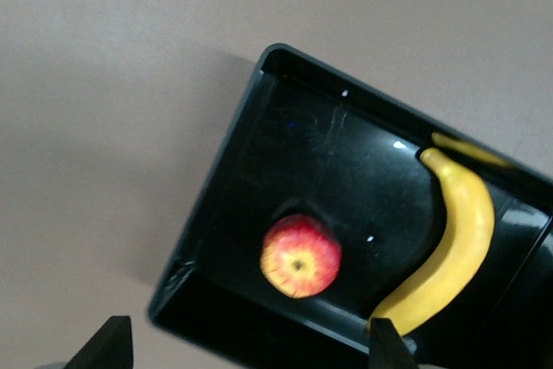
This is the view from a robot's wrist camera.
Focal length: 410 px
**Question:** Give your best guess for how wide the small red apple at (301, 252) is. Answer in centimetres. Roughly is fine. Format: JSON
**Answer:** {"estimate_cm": 7}

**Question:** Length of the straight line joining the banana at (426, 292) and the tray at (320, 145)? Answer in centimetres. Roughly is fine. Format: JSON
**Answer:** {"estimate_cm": 17}

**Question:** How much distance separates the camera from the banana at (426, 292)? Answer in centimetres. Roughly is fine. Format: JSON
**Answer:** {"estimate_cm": 37}

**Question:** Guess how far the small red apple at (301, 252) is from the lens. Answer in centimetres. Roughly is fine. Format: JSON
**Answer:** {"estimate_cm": 34}

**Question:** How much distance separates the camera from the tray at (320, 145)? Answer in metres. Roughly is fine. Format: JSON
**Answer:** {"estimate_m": 0.39}

